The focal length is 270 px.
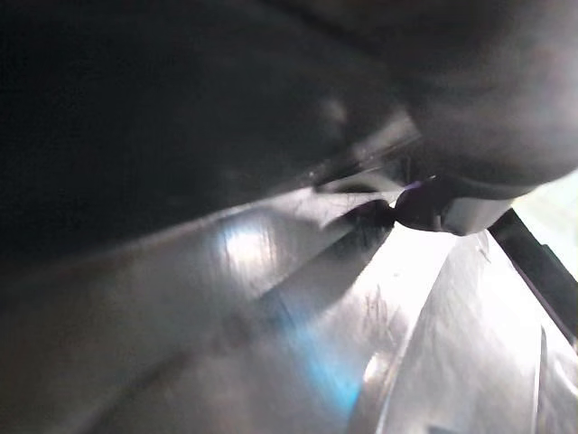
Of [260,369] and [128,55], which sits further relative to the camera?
[260,369]

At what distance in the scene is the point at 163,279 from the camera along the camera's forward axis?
7.5cm

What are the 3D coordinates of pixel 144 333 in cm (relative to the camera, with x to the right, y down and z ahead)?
(-4.0, 2.8, 7.0)

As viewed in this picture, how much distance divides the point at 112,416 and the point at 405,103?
0.10m

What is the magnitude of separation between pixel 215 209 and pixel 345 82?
0.177ft

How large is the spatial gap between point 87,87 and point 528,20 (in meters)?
0.09

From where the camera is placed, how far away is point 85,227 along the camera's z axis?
0.07 meters

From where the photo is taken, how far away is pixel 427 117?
0.228 feet

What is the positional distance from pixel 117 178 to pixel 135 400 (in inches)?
2.16

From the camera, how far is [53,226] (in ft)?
0.20

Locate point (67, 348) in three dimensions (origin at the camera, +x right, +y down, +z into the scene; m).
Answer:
(-0.051, 0.027, 0.060)

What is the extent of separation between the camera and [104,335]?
0.07 meters

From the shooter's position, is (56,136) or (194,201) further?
(194,201)

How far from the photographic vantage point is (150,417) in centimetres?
6.6

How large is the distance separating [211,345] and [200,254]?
0.03 metres

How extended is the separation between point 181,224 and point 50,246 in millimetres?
29

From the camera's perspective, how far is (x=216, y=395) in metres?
0.08

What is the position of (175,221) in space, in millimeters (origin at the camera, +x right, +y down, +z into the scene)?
(-35, -1, 79)

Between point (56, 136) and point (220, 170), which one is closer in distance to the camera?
point (56, 136)

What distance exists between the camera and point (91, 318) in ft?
0.21

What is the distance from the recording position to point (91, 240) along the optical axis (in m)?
0.07
